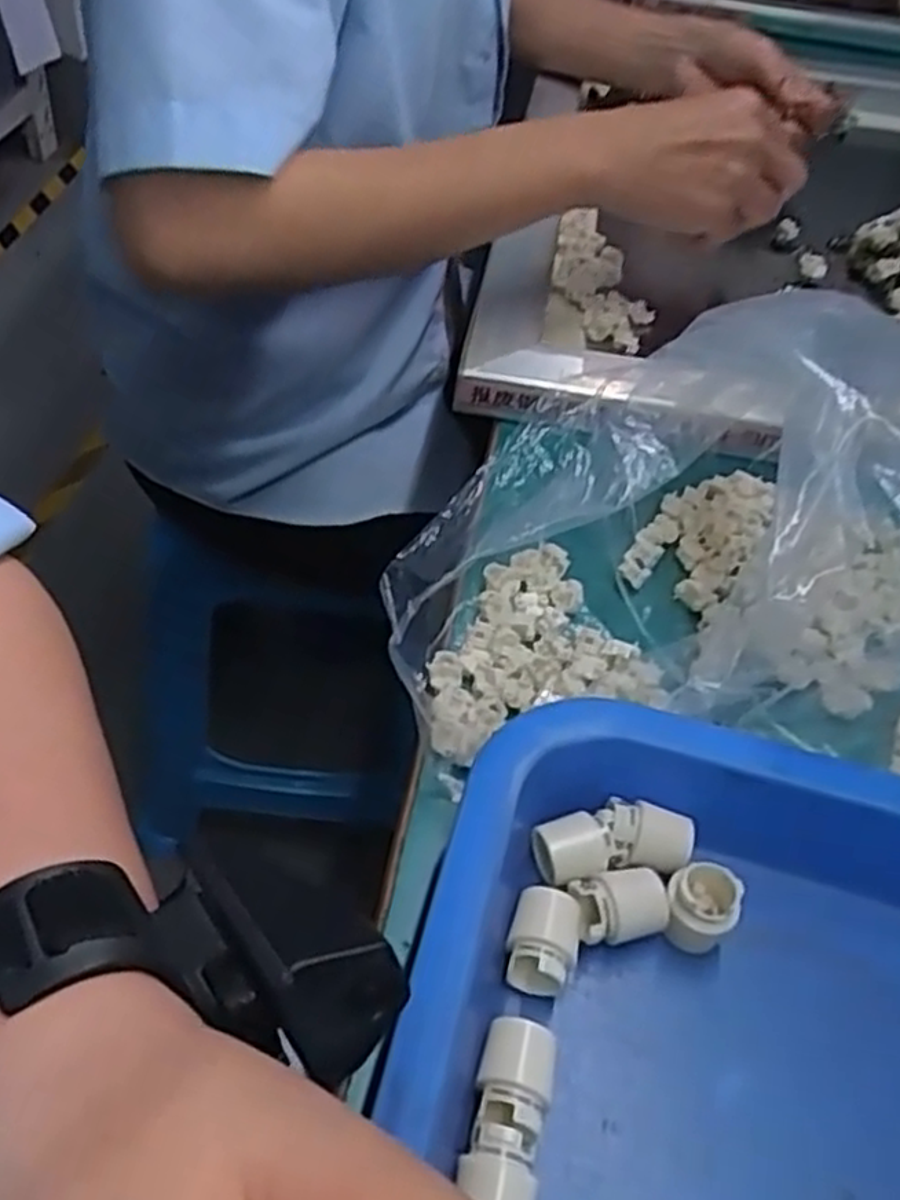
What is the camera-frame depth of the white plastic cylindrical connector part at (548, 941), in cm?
29.0
